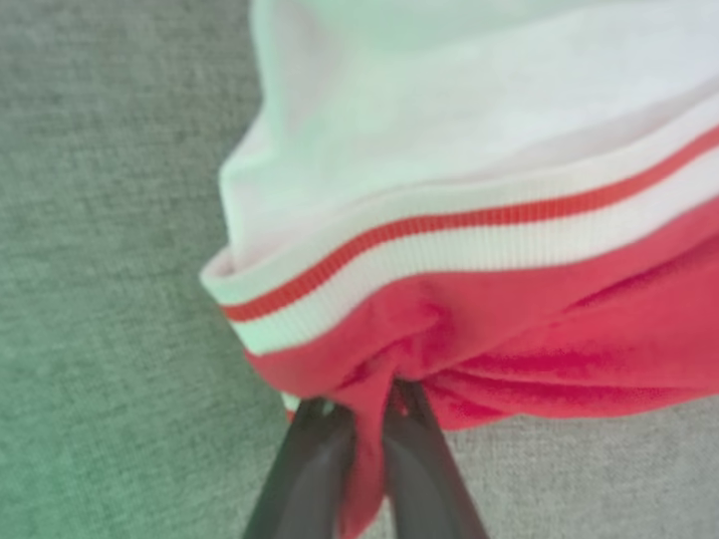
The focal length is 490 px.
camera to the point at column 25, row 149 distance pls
72 mm.
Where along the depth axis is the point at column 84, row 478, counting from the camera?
91 mm.
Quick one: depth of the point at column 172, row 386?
88 mm.
